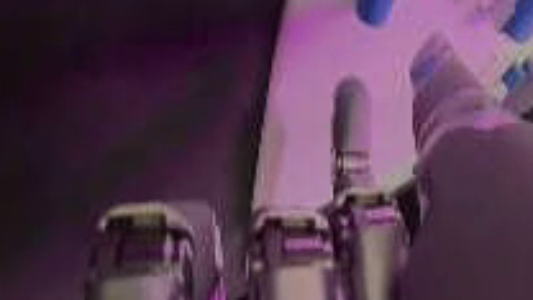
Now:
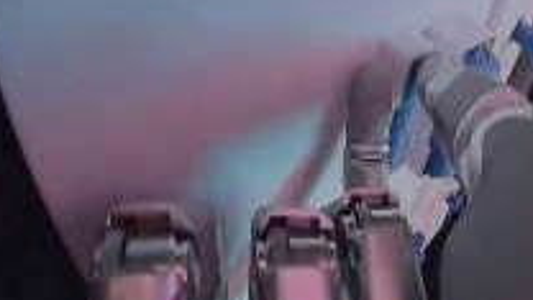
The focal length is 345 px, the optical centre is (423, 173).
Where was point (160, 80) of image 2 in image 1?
out of view
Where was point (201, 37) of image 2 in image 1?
out of view
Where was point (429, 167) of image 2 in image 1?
[509, 25]
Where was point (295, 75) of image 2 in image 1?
out of view
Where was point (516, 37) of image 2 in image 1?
out of view
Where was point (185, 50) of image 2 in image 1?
out of view
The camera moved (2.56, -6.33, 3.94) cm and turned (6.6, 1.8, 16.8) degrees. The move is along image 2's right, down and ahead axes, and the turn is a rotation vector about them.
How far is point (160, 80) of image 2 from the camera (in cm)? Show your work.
Match in image 1: out of view, so can't triangulate
Estimated depth: about 5.9 cm
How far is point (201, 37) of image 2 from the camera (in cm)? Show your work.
Match in image 1: out of view, so can't triangulate
Estimated depth: about 6.3 cm
